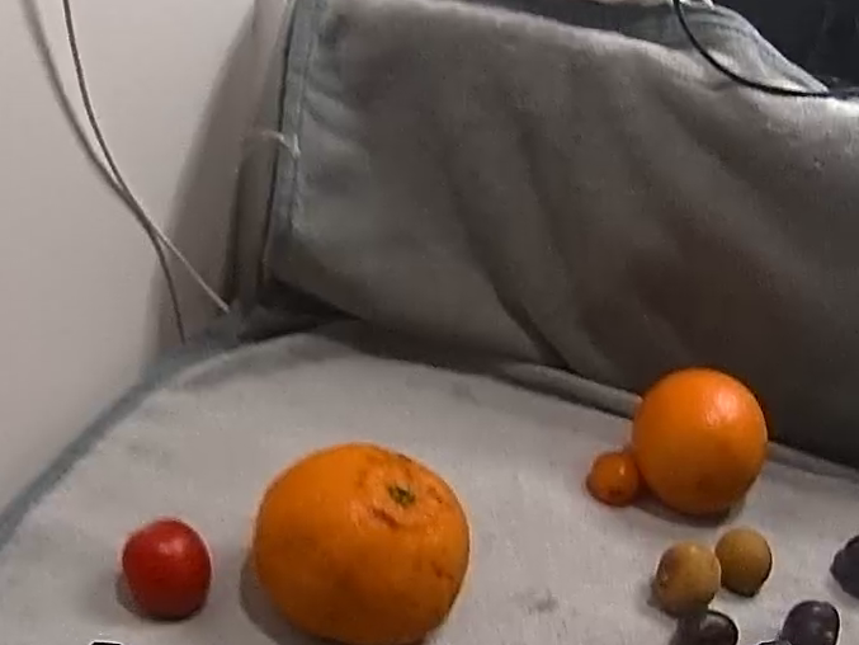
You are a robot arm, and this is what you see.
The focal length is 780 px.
Should the robot plan a narrower path for the large orange located at [362, 542] than for the red cherry tomato located at [164, 565]? no
A tight bounding box around the large orange located at [362, 542] must grow to also include the red cherry tomato located at [164, 565]. Which side edge has to be pushed outward, the right or left one? left
Would a sleeve tailored to the red cherry tomato located at [164, 565] be too loose on the large orange located at [362, 542]? no
To set a sponge in the opposite half of the image from the red cherry tomato located at [164, 565], should the robot put it in the right or left half? right
